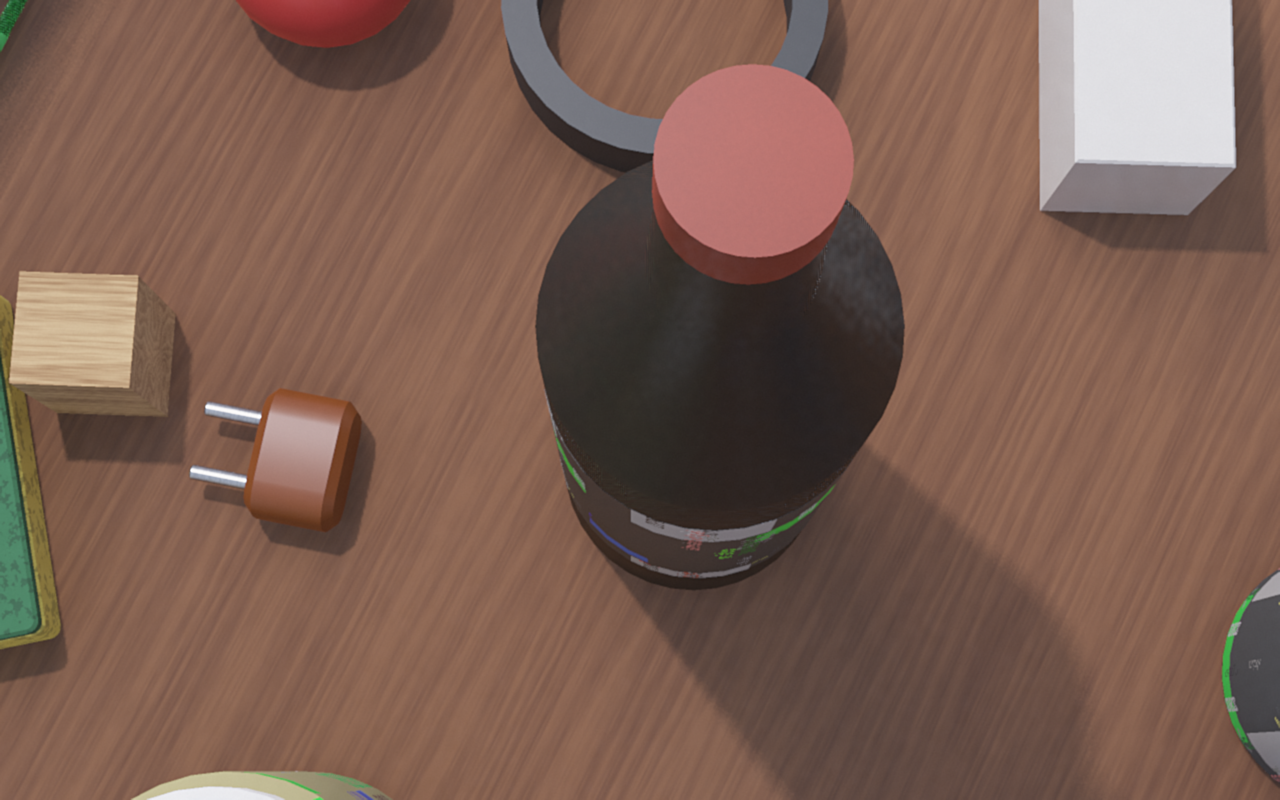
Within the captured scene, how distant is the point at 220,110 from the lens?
61.8 centimetres

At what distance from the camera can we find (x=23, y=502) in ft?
1.89

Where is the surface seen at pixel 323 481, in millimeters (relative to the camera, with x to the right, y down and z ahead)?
(-89, 23, 572)

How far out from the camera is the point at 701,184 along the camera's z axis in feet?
0.99

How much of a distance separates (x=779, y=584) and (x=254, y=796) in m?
0.20

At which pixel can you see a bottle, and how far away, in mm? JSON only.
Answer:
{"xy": [718, 334], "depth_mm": 352}

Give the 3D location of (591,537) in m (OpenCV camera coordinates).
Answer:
(-0.014, 0.040, 0.584)

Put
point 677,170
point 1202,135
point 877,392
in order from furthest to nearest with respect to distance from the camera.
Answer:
point 1202,135 > point 877,392 > point 677,170

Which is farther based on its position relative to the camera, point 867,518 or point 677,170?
point 867,518

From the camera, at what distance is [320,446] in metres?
0.57

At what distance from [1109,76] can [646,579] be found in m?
0.19

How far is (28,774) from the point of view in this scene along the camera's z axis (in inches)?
22.91

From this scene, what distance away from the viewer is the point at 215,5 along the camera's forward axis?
2.047 ft

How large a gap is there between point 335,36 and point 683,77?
10.7cm

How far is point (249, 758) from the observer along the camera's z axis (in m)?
0.58

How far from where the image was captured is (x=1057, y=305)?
60.8 centimetres

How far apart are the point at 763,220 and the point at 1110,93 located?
295mm

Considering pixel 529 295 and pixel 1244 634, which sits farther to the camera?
pixel 529 295
